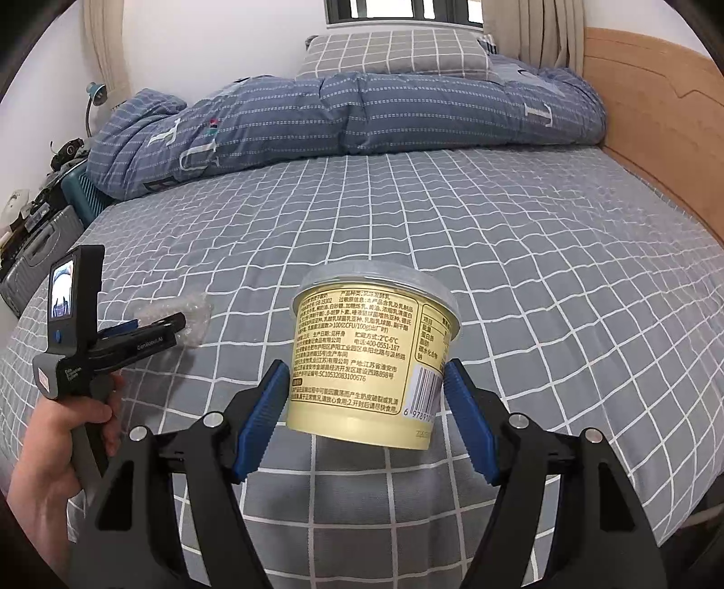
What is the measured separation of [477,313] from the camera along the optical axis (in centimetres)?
24.4

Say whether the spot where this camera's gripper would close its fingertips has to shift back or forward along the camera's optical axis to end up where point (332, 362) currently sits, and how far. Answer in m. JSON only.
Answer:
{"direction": "back", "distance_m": 0.031}

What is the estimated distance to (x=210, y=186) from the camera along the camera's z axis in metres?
0.611

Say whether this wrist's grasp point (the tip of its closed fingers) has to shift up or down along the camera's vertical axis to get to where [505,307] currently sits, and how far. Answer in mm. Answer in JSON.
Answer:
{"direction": "up", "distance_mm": 25}

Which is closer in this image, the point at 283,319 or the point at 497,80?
the point at 283,319

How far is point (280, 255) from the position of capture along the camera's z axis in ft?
1.098

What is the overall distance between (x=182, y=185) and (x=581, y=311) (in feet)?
3.191

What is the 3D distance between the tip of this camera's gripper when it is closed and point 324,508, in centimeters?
9.8

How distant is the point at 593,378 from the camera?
179 millimetres

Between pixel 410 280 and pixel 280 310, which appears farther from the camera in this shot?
pixel 280 310

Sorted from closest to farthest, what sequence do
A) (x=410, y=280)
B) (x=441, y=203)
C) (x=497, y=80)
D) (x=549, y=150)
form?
(x=410, y=280)
(x=441, y=203)
(x=497, y=80)
(x=549, y=150)

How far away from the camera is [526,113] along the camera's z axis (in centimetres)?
56.6

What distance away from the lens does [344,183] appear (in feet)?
1.697

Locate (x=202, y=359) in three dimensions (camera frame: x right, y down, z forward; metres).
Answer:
(-0.157, 0.061, 0.226)

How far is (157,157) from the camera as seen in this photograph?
1.965 ft

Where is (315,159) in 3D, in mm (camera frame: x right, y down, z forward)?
(-137, -347, 644)

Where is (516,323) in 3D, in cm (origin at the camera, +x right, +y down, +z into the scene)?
(13.7, 2.6, 23.2)

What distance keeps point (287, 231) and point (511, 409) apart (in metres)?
0.352

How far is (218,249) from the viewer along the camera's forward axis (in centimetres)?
37.1

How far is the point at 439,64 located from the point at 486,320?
0.755 meters

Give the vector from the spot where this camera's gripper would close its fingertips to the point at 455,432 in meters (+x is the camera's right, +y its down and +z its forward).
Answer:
(0.060, 0.060, 0.043)

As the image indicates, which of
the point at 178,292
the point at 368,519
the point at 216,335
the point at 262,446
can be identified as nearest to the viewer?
the point at 262,446

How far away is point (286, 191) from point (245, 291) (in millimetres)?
304

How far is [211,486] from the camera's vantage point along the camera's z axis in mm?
46

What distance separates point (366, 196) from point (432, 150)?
323 mm

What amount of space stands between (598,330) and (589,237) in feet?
0.613
